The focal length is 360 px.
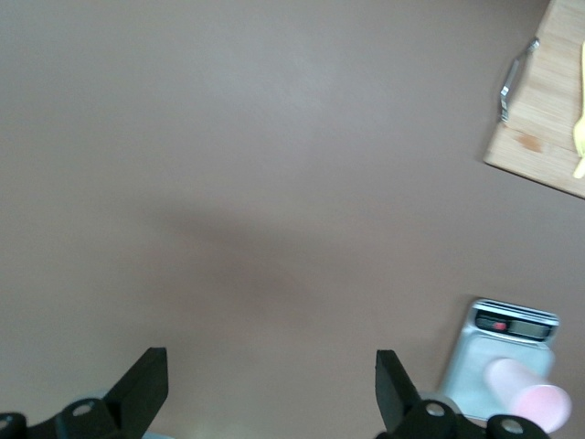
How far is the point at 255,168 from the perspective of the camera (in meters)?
0.515

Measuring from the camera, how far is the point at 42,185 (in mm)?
507

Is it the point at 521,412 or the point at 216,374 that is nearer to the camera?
the point at 521,412

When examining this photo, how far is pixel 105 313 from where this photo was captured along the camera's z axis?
0.551 m

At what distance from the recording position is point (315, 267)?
55.1 centimetres

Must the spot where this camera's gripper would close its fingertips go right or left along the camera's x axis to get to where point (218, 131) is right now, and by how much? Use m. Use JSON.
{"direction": "left", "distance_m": 0.099}

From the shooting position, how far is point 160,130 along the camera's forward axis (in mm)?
498

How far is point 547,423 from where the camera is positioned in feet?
1.604

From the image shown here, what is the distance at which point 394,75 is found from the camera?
0.497 m

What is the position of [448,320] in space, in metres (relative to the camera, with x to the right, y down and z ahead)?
(0.251, 0.159, 0.579)

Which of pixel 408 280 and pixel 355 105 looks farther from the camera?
pixel 408 280

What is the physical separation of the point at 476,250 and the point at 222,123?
17.08 inches

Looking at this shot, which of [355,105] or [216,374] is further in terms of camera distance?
[216,374]

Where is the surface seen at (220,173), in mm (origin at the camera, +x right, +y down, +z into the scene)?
(-108, -73, 514)

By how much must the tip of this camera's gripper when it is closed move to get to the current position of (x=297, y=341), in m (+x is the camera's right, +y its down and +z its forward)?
(0.014, 0.129, 0.410)

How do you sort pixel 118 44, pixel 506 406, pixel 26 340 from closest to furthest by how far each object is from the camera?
1. pixel 118 44
2. pixel 506 406
3. pixel 26 340

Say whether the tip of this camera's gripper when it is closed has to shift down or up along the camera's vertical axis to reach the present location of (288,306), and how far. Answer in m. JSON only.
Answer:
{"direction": "down", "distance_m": 0.070}

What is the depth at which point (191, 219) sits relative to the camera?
526 mm

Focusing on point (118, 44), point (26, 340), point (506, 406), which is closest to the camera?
point (118, 44)

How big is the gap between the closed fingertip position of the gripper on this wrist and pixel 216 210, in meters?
0.386

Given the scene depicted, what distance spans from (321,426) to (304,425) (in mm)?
29

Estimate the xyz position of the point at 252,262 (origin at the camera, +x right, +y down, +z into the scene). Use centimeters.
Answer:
(-6.5, 5.9, 54.4)

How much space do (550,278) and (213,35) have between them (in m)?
0.635

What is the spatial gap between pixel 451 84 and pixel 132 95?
0.448 meters

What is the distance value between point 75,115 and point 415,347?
62.6cm

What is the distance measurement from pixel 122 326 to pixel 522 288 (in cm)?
64.5

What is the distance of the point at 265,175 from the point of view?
0.518 m
